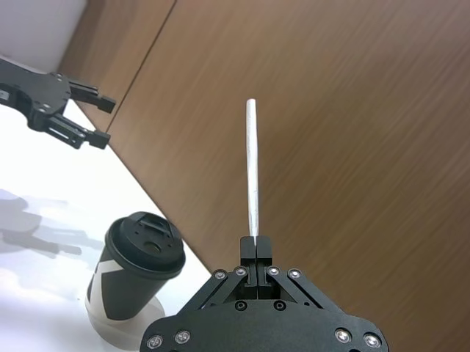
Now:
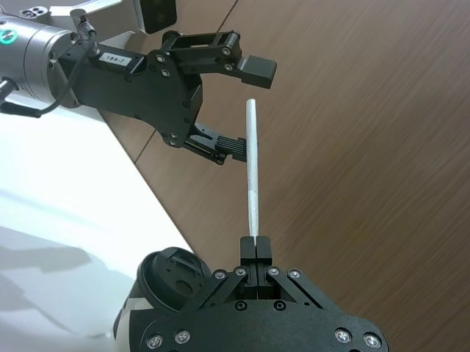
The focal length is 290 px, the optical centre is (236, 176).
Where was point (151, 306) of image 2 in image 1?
[121, 267]
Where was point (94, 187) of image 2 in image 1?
[60, 161]
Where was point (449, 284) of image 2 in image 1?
[402, 230]
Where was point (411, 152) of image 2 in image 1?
[370, 109]
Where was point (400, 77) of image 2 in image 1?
[361, 35]
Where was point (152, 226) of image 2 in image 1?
[124, 197]
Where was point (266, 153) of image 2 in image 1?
[234, 118]
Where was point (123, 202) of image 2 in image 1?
[92, 174]
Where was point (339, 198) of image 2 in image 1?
[304, 158]
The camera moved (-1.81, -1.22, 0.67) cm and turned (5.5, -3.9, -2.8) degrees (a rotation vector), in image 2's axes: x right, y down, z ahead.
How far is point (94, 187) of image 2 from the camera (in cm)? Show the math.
Match in image 1: (60, 161)
Lens distortion: small
Without the rotation = (60, 161) rotated by (-5.5, 3.9, 2.8) degrees = (86, 181)
Parallax in x = 86 - 94 = -8 px, too small to triangulate
Depth by eye ~ 53.6 cm
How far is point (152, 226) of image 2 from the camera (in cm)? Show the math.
Match in image 1: (124, 197)
Lens distortion: small
Without the rotation = (124, 197) rotated by (-5.5, 3.9, 2.8) degrees = (144, 219)
Parallax in x = 144 - 152 = -8 px, too small to triangulate
Depth by eye ~ 54.4 cm
